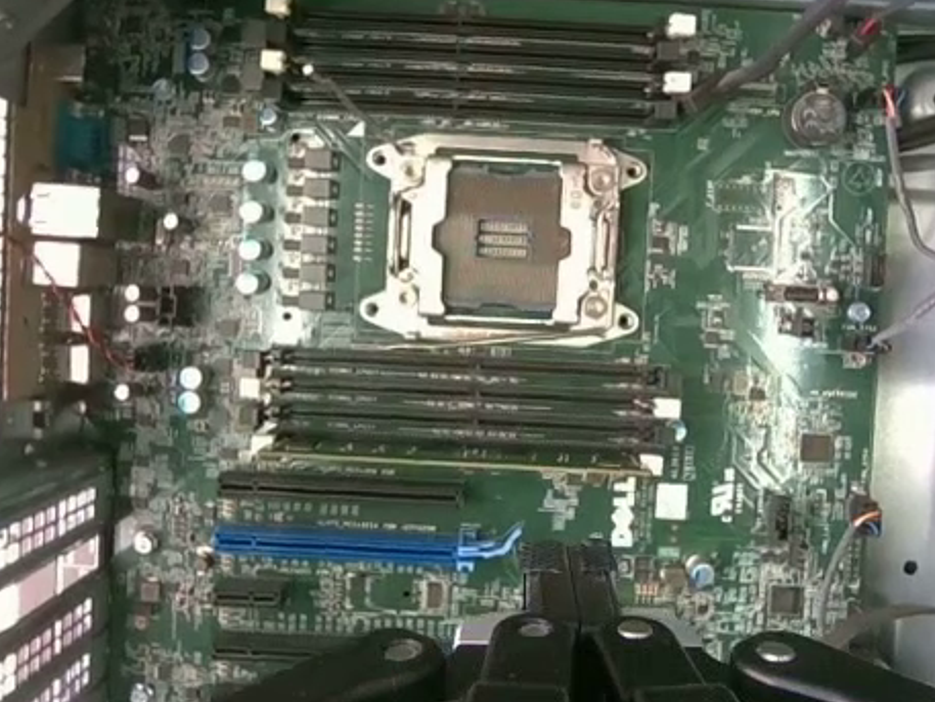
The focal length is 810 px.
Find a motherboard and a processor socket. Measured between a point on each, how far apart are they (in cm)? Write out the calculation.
Motherboard: pixel (461, 301), depth ≈ 29.8 cm
Processor socket: pixel (502, 222), depth ≈ 29.8 cm
Offset in the image plane ≈ 3.3 cm
Depth offset = 29.8 - 29.8 = 0.0 cm
Total distance = √(offset in the image plane² + depth offset²) = √(3.3² + 0.0²) = 3.3 cm
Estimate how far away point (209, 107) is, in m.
0.300
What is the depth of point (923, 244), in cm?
28.5
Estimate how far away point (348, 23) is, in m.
0.295
